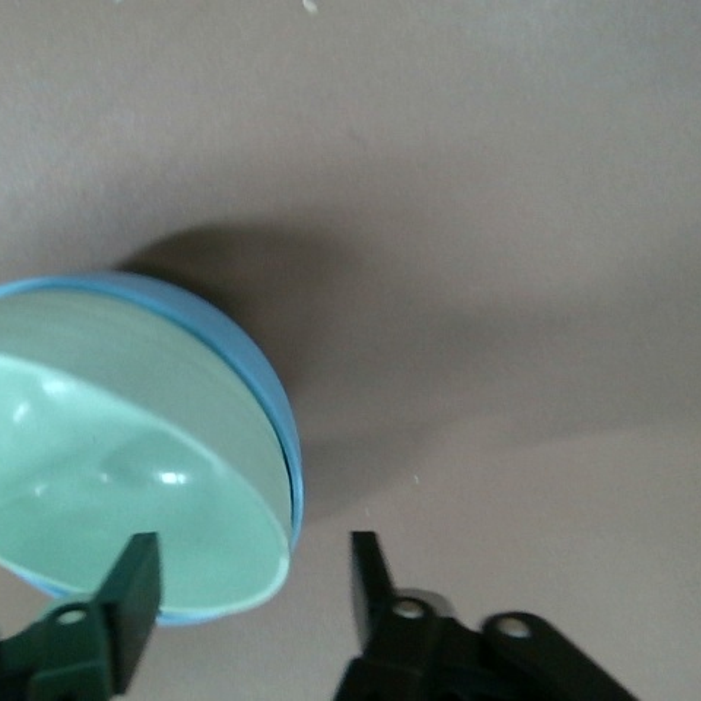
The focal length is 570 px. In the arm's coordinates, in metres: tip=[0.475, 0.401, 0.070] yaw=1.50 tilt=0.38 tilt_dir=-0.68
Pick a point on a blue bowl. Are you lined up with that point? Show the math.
Blue bowl: at (244, 351)
Where the gripper would land: (299, 435)
Gap right in the image: about -0.009 m
Gap up in the image: about 0.053 m
Image right, in the arm's axes = (cos(yaw), sin(yaw)) = (cos(1.50), sin(1.50)) = (0.071, 0.997)
Image up, in the arm's axes = (-sin(yaw), cos(yaw)) = (-0.997, 0.071)
Move = gap right * image right + gap up * image up = -0.009 * (0.071, 0.997) + 0.053 * (-0.997, 0.071) = (-0.053, -0.005) m
New position = tip + move = (0.475, 0.401) + (-0.053, -0.005) = (0.422, 0.396) m
Length of the move = sqrt((-0.053)^2 + (-0.005)^2) = 0.053 m
Lined up (within 0.02 m)? 0.053 >= 0.02, so no
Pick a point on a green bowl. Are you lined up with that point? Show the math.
Green bowl: at (41, 468)
Where the gripper would land: (299, 435)
Gap right in the image: about -0.098 m
Gap up in the image: about -0.009 m
Image right, in the arm's axes = (cos(yaw), sin(yaw)) = (cos(1.50), sin(1.50)) = (0.071, 0.997)
Image up, in the arm's axes = (-sin(yaw), cos(yaw)) = (-0.997, 0.071)
Move = gap right * image right + gap up * image up = -0.098 * (0.071, 0.997) + (-0.009) * (-0.997, 0.071) = (0.002, -0.098) m
New position = tip + move = (0.475, 0.401) + (0.002, -0.098) = (0.477, 0.303) m
Length of the move = sqrt(0.002^2 + (-0.098)^2) = 0.098 m
Lined up (within 0.02 m)? 0.098 >= 0.02, so no
